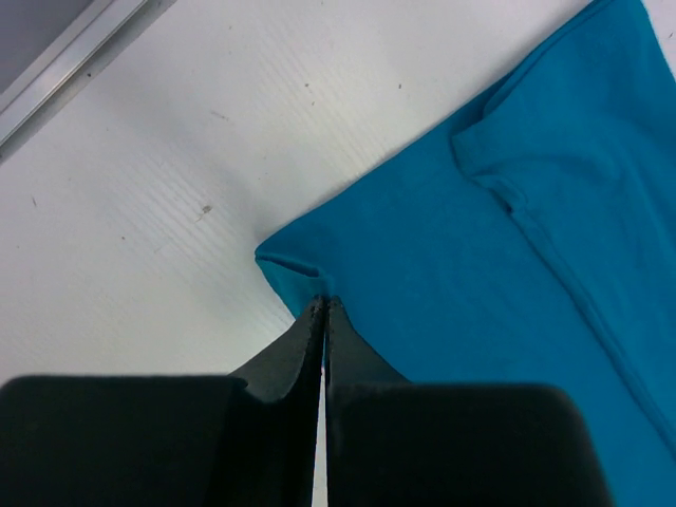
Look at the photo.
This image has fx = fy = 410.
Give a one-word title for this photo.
Fabric
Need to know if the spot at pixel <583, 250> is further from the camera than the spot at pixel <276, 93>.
yes
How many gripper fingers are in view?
There are two gripper fingers in view.
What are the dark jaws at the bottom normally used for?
They are used for gripping and picking things up.
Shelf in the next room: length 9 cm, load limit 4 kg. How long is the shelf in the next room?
9 cm
